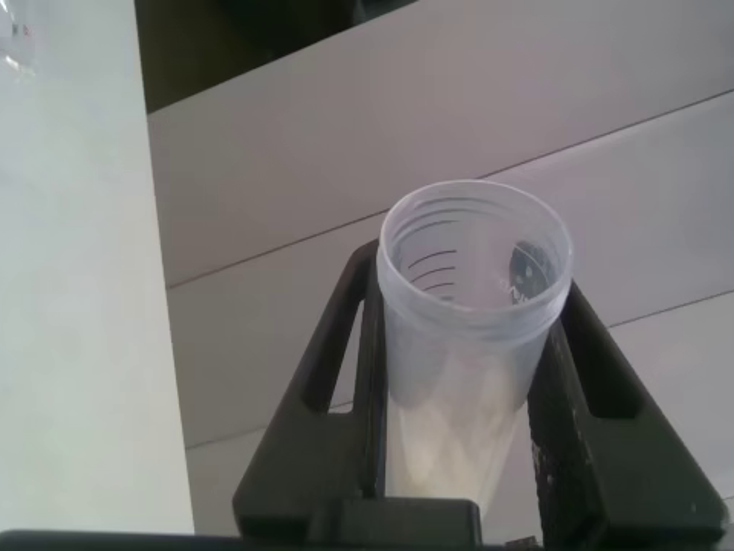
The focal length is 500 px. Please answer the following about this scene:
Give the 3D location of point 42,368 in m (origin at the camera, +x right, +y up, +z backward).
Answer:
(-0.174, -0.050, -0.281)

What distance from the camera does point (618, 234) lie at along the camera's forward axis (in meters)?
1.016

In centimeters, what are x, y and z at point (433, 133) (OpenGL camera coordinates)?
(15.1, 31.6, -110.5)

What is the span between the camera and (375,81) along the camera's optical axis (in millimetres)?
1115

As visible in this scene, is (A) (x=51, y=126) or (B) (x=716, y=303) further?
(B) (x=716, y=303)

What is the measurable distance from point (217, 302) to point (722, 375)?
1056mm

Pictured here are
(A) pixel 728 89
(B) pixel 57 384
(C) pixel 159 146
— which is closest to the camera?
(B) pixel 57 384

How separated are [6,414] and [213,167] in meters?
1.025

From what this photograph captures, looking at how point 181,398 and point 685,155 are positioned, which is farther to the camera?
point 181,398

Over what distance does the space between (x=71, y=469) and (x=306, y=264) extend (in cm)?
91.3

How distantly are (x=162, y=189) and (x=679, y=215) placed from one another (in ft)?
3.869

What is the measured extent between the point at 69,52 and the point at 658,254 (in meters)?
1.035

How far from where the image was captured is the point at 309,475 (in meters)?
0.069

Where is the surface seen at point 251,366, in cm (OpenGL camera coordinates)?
(-26.2, -21.0, -117.1)

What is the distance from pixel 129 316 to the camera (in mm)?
353

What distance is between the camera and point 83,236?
0.339 m

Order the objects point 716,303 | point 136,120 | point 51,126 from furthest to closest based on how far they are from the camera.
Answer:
1. point 716,303
2. point 136,120
3. point 51,126

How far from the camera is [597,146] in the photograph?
1.049 meters

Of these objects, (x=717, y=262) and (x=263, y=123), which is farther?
(x=263, y=123)

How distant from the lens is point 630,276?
0.995m

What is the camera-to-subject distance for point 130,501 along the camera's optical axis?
11.87 inches

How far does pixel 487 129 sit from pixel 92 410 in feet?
3.207

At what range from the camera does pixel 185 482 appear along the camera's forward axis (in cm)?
34.7
